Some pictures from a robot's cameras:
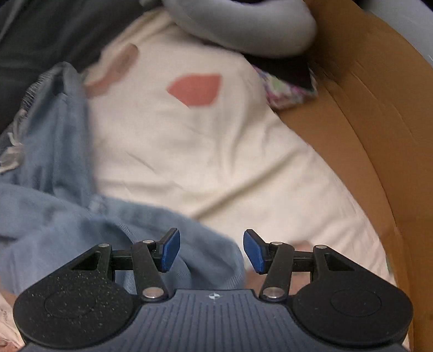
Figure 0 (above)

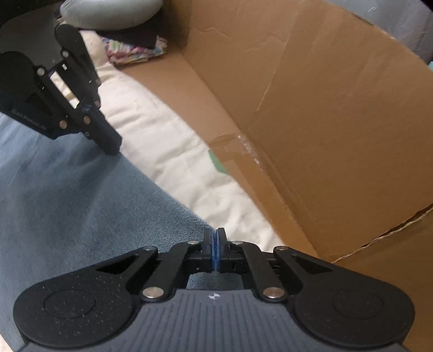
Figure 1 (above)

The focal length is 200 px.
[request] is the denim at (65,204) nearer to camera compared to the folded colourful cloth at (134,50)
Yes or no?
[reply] yes
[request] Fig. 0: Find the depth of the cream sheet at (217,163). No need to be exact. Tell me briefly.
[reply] I'd estimate 24 centimetres.
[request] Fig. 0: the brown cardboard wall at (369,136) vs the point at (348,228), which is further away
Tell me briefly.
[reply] The brown cardboard wall at (369,136) is further away.
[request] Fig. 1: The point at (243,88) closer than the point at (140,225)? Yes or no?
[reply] no
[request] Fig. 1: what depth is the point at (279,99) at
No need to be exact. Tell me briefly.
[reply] Its depth is about 23 centimetres.
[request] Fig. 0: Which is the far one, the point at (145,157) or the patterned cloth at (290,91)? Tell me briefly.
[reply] That would be the patterned cloth at (290,91).
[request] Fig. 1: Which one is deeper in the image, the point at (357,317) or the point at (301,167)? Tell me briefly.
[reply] That's the point at (301,167).
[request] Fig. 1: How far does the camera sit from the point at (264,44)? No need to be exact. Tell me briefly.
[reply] Roughly 23 centimetres.
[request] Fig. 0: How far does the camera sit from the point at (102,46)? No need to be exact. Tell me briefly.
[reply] About 29 centimetres from the camera.
